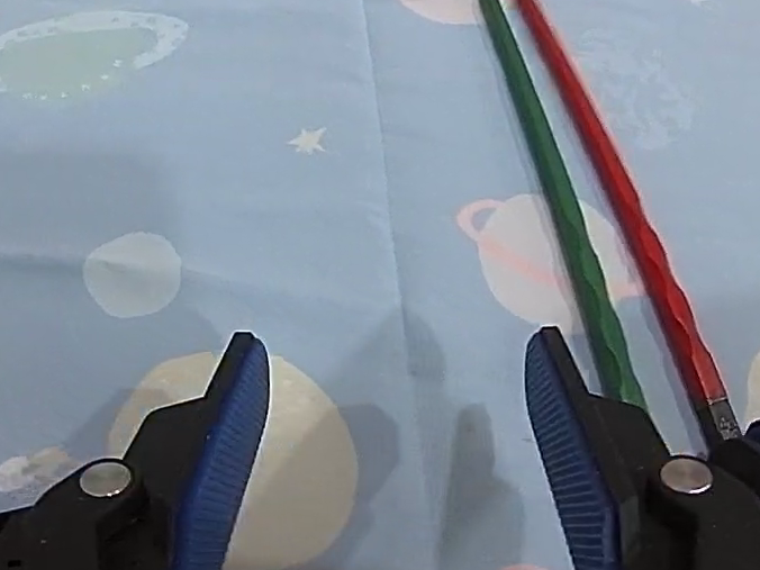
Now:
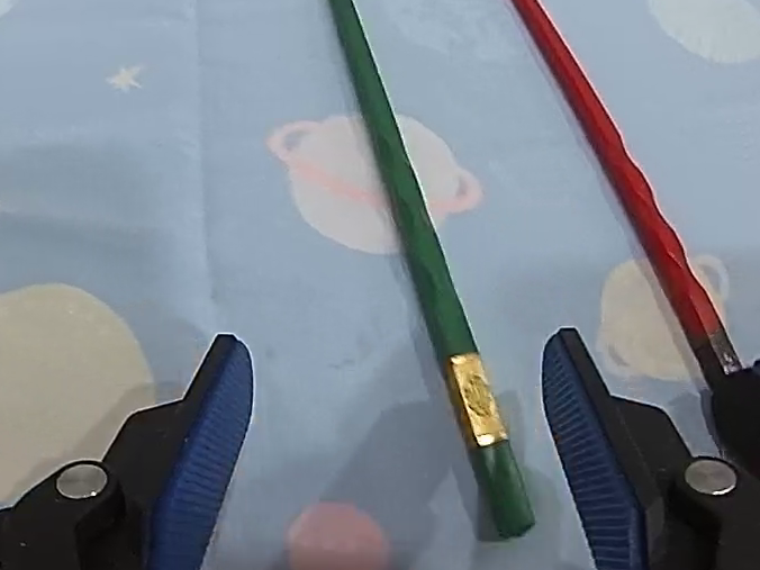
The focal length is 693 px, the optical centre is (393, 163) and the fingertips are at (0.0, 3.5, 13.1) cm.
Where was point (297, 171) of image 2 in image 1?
[486, 250]
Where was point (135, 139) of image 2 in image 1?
[322, 206]
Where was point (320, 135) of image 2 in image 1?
[506, 214]
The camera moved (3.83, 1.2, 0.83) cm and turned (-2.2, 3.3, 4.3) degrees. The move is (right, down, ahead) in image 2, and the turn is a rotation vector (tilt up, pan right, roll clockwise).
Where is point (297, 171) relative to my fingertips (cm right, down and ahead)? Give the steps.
Same point in image 1: (486, 250)
Lens distortion: small
With the camera's turn undone = (486, 250) rotated by (2.2, -3.3, -4.3) degrees = (451, 217)
Shift in x = 451 - 297 = 154 px
Pixels from centre = 451 - 393 = 58 px
Depth = (focal length * move right - pixels from centre * move ahead) / shift = (693 * 3.83 - 58 * 0.83) / 154 = (2654.19 - 48.14) / 154 = 2606.05 / 154 = 16.9 cm
Right of the camera = (x - centre x) * depth / focal length = (297 - 393) * 16.9 / 693 = -2.3 cm
Down from the camera = (y - centre y) * depth / focal length = (171 - 163) * 16.9 / 693 = 0.2 cm
From the fingertips = (right, down, depth) - fingertips = (-2.3, 0.2, 16.9) - (0.0, 3.5, 13.1) = (-2.3, -3.3, 3.8) cm
Is that point where the fingertips would close? no
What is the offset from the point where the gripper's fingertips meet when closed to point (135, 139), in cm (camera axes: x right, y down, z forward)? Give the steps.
Same point in image 1: (322, 206)
Lens distortion: too large to triangulate
Depth by eye ~ 16.9 cm
Right of the camera ~ -6.6 cm
Down from the camera ~ -0.6 cm
From the fingertips = (right, down, depth) - fingertips = (-6.6, -0.6, 16.9) - (0.0, 3.5, 13.1) = (-6.6, -4.1, 3.8) cm
Is that point where the fingertips would close? no
